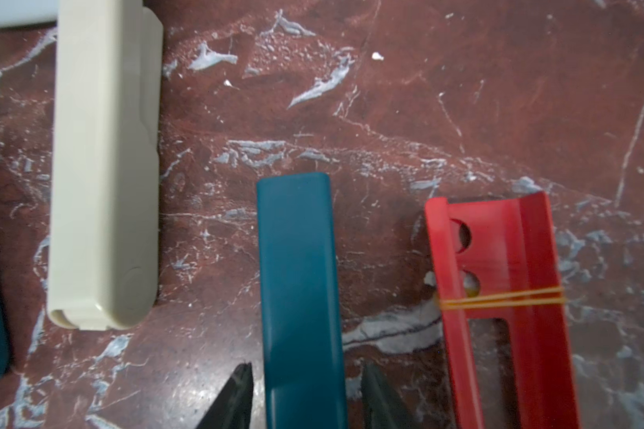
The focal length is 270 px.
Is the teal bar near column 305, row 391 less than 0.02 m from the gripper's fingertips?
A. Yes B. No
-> A
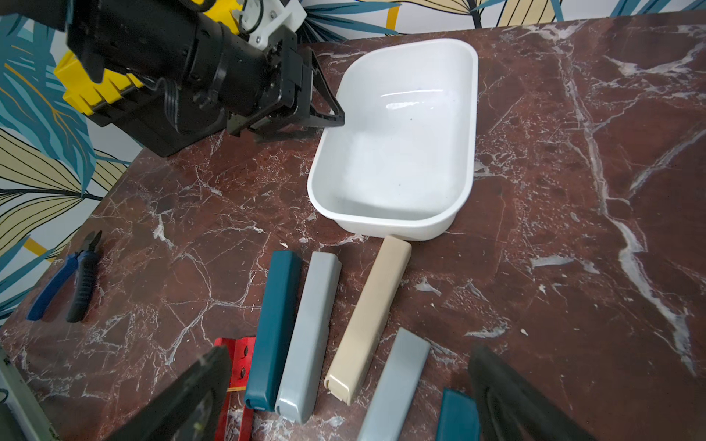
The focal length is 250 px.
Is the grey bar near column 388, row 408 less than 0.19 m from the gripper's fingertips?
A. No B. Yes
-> B
